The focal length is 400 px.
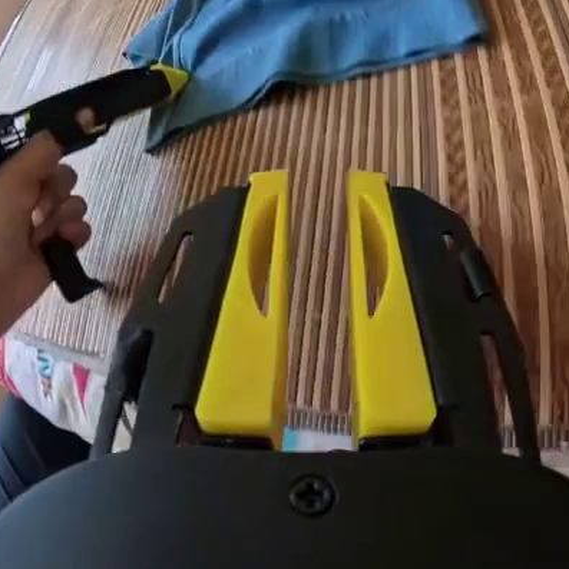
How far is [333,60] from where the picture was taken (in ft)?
0.630

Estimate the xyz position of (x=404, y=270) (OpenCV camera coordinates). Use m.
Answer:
(0.026, -0.003, 0.087)

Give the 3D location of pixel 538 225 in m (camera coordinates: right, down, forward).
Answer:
(0.093, -0.017, 0.129)

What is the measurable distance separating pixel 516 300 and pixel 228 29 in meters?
0.238

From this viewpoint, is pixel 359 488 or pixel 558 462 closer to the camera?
pixel 359 488

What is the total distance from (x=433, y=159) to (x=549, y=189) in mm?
51

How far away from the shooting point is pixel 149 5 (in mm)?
340

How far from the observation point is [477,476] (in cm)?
5.2

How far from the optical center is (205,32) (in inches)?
9.39

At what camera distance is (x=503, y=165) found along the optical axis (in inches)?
5.50

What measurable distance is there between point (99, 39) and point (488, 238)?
48.1 centimetres

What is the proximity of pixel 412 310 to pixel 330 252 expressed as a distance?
0.329 feet

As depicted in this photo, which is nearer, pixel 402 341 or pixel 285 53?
pixel 402 341

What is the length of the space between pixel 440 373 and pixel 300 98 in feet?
0.594

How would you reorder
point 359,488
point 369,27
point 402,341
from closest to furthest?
1. point 359,488
2. point 402,341
3. point 369,27

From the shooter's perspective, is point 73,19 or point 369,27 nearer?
point 369,27

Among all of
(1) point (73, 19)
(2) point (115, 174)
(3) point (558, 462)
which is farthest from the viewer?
(1) point (73, 19)

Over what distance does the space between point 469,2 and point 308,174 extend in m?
0.121

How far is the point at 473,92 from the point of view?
0.492 ft

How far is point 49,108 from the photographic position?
0.196 meters

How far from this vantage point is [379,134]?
0.176 m

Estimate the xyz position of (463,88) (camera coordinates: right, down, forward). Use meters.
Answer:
(0.081, -0.084, 0.153)

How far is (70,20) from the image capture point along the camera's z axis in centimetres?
50.0
